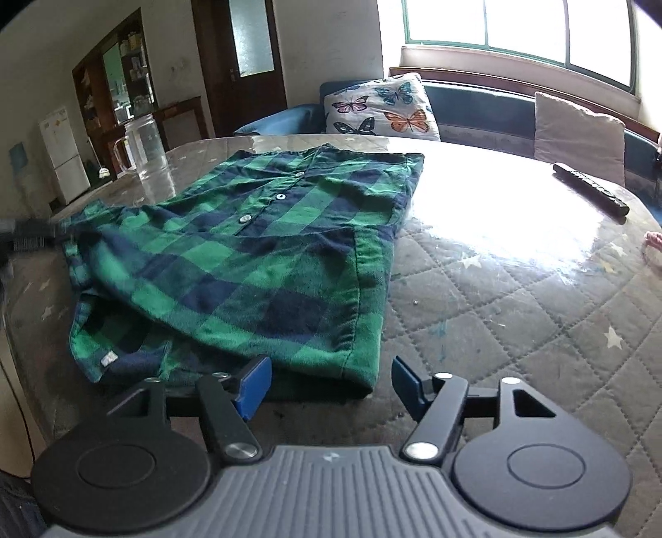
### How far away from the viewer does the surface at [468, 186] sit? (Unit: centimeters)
37

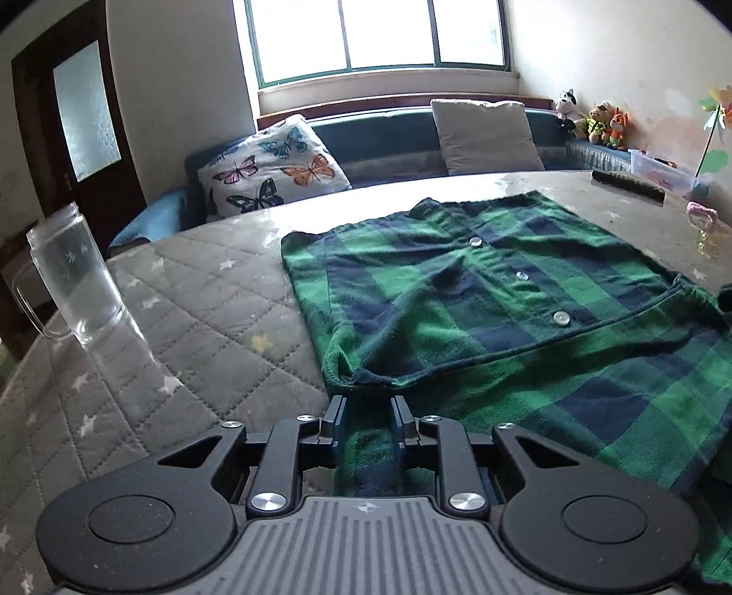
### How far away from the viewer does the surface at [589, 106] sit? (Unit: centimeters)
153

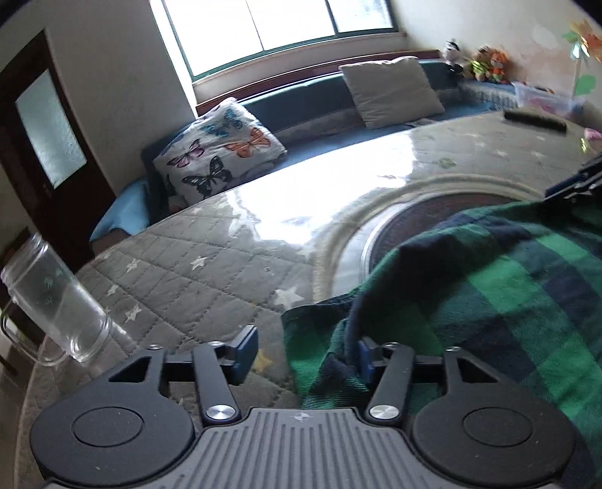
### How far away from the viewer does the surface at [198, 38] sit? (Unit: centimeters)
172

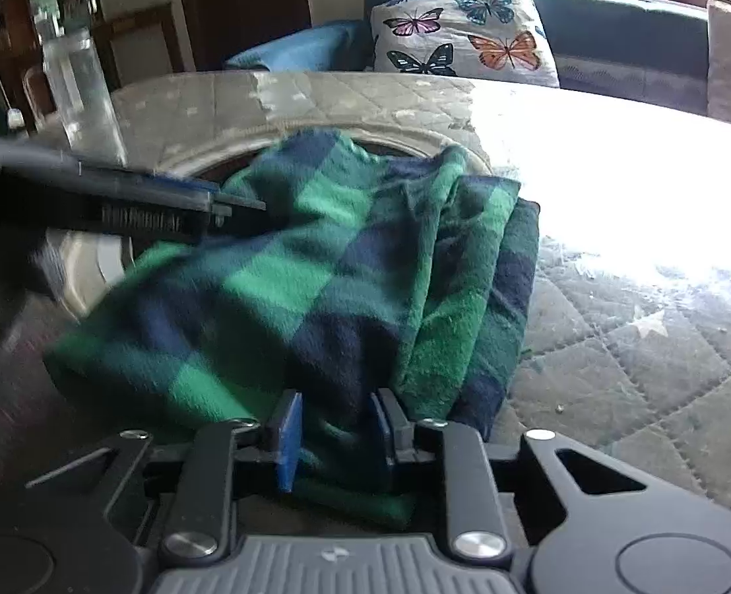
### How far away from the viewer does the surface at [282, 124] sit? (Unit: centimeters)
48

